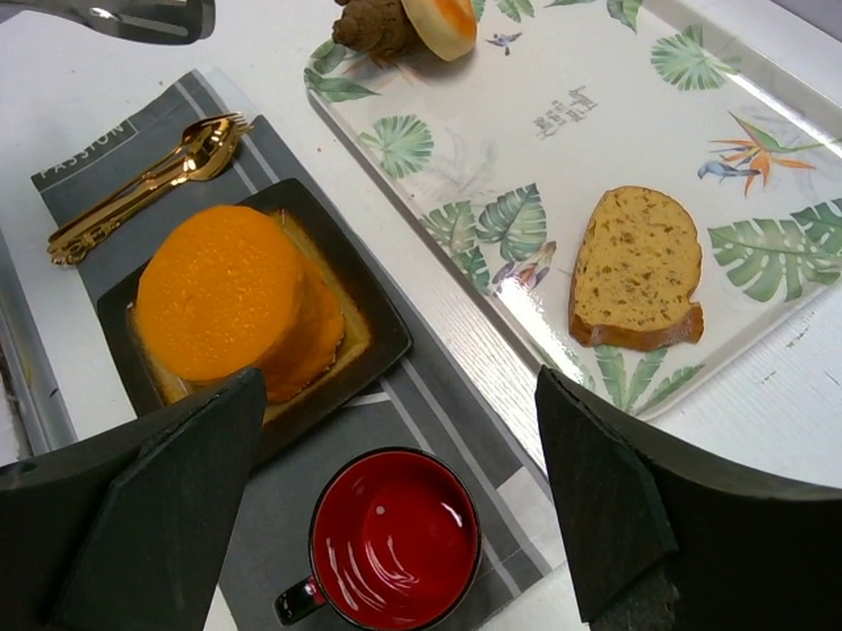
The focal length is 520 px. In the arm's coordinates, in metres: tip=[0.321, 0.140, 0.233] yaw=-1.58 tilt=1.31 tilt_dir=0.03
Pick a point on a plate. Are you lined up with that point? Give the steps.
Plate: at (378, 341)
Where the gripper would land if lowered vertically: (441, 456)
Offset right in the picture ≈ -0.051 m
Offset up in the picture ≈ 0.093 m
Picture right, in the arm's axes = (cos(yaw), sin(yaw)) = (cos(-1.58), sin(-1.58)) = (-0.009, -1.000)
Picture up, in the arm's axes = (-sin(yaw), cos(yaw)) = (1.000, -0.009)
Move = offset right × picture right + offset up × picture up = -0.051 × (-0.009, -1.000) + 0.093 × (1.000, -0.009) = (0.093, 0.050) m
Goal = tip + move = (0.321, 0.140) + (0.093, 0.050) = (0.414, 0.190) m
Distance to move = √(0.093² + 0.050²) = 0.106 m
Lined up (within 0.02 m)? 0.106 ≥ 0.02, so no
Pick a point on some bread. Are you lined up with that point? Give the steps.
Bread: at (638, 263)
Where the gripper would land if lowered vertically: (441, 456)
Offset right in the picture ≈ 0.131 m
Offset up in the picture ≈ 0.135 m
Picture right, in the arm's axes = (cos(yaw), sin(yaw)) = (cos(-1.58), sin(-1.58)) = (-0.009, -1.000)
Picture up, in the arm's axes = (-sin(yaw), cos(yaw)) = (1.000, -0.009)
Move = offset right × picture right + offset up × picture up = 0.131 × (-0.009, -1.000) + 0.135 × (1.000, -0.009) = (0.134, -0.132) m
Goal = tip + move = (0.321, 0.140) + (0.134, -0.132) = (0.455, 0.008) m
Distance to move = √(0.134² + (-0.132)²) = 0.188 m
Lined up (within 0.02 m)? 0.188 ≥ 0.02, so no
